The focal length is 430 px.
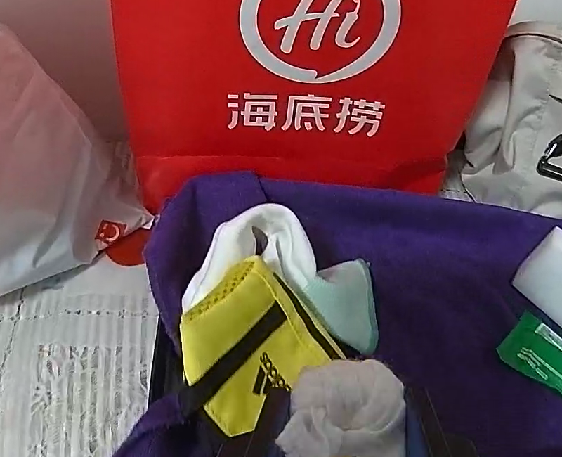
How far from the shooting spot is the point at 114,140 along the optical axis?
301mm

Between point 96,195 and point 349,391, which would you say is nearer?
point 349,391

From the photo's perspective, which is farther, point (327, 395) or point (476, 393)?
point (476, 393)

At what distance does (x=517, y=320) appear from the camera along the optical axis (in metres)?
0.27

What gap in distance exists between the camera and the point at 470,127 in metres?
0.32

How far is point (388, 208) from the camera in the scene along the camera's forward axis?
30.1 centimetres

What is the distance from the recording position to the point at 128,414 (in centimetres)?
21.7

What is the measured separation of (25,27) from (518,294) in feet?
1.45

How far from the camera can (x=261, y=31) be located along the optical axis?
21.7 centimetres

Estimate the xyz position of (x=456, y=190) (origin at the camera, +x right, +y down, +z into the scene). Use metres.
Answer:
(0.159, -0.038, 0.371)

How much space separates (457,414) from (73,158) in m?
0.28

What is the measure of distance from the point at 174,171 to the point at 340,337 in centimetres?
15.8

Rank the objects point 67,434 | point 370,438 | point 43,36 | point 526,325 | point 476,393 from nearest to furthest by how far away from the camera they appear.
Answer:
point 370,438, point 67,434, point 476,393, point 526,325, point 43,36

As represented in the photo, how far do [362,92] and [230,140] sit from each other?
8.8 cm

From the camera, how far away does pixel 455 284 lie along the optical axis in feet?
0.95

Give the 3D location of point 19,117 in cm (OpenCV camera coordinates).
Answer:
(-14.2, -6.4, 19.7)

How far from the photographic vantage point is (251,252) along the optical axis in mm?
218

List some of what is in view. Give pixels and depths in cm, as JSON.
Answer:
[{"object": "purple towel", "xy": [445, 253], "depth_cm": 30.6}, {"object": "yellow pouch", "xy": [249, 358], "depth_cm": 19.0}, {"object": "pale green cloth", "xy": [350, 302], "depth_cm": 24.2}, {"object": "crumpled white cloth", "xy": [347, 415], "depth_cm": 10.6}, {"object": "red paper bag", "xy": [312, 7], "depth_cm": 20.7}, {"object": "white sock", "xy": [263, 239], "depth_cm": 22.6}]
